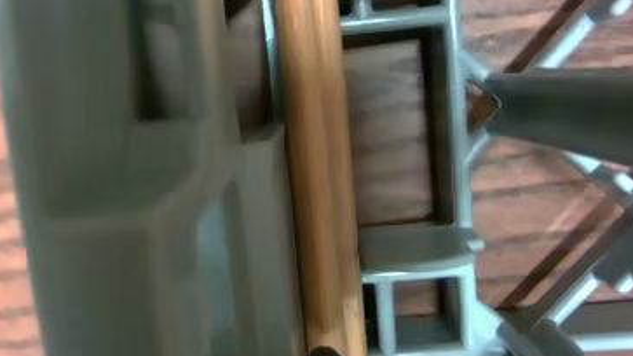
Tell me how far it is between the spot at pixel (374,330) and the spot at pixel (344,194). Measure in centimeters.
about 4 cm
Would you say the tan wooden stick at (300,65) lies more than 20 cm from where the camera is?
no
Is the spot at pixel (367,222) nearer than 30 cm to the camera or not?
yes
